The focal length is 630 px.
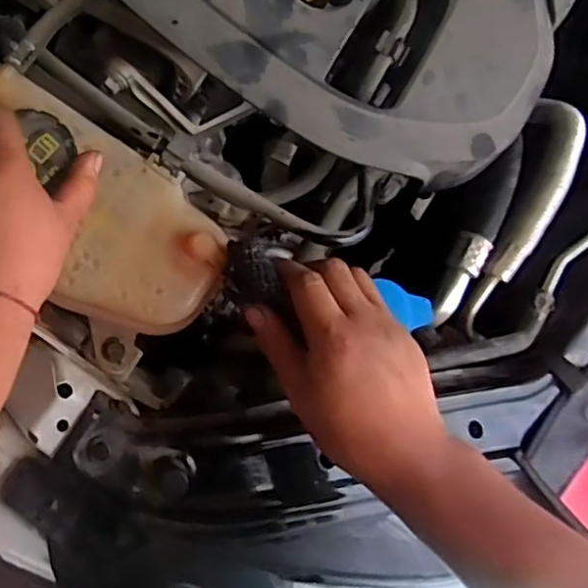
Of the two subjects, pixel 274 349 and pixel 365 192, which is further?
pixel 365 192

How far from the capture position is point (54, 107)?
0.41 meters

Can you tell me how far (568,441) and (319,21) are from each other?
0.38m

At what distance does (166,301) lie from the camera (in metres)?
0.43

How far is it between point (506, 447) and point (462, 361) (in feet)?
0.23

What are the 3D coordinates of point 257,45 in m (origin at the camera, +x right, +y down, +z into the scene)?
(-0.025, -0.176, 0.425)

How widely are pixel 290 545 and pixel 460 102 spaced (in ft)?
1.11

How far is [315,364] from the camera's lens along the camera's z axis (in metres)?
0.41

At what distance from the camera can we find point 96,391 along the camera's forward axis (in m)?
0.43

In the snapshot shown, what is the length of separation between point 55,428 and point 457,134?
352 mm

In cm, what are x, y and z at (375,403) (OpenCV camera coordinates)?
(4.0, 5.5, 39.8)

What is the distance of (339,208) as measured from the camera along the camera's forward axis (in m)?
0.59

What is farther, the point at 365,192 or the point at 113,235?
the point at 365,192

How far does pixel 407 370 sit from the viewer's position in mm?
417

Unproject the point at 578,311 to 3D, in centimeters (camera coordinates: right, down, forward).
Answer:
(22.9, 0.2, 61.8)

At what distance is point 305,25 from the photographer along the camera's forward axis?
0.43m

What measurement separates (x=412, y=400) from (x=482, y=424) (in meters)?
0.18

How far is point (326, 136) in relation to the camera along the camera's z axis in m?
0.46

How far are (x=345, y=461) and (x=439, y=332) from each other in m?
0.29

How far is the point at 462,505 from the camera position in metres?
0.39
